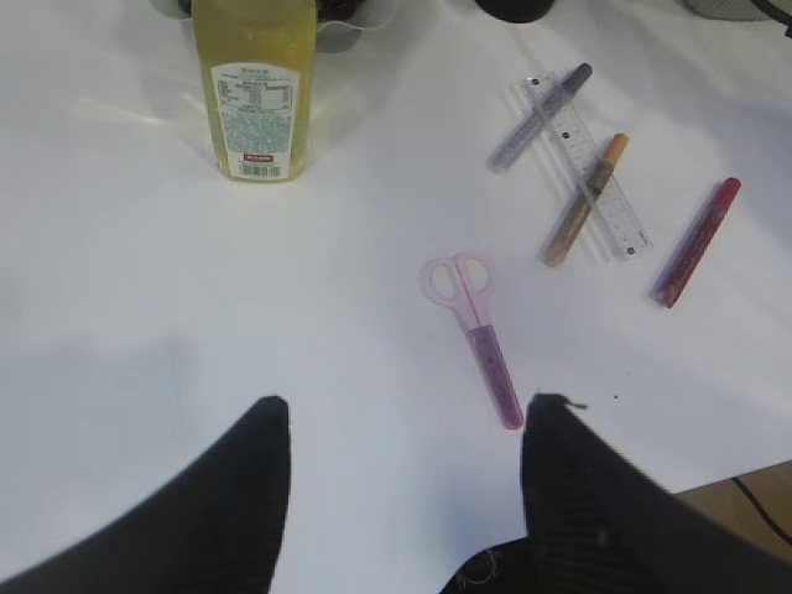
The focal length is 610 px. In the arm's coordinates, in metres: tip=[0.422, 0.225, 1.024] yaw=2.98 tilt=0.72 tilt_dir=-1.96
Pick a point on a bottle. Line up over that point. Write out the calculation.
Bottle: at (256, 94)
Spot straight below the gripper: (314, 469)
Gap right in the picture ≈ -0.048 m
Gap up in the picture ≈ 0.187 m
Picture right, in the arm's axes = (cos(yaw), sin(yaw)) = (cos(2.98), sin(2.98)) = (-0.987, 0.161)
Picture up, in the arm's axes = (-sin(yaw), cos(yaw)) = (-0.161, -0.987)
Move = gap right · picture right + gap up · picture up = -0.048 · (-0.987, 0.161) + 0.187 · (-0.161, -0.987) = (0.017, -0.192) m
Target = tip + move = (0.422, 0.225) + (0.017, -0.192) = (0.439, 0.033) m
Length of the move = √(0.017² + (-0.192)²) = 0.193 m
Already lined up (within 0.02 m)? 0.193 ≥ 0.02, so no
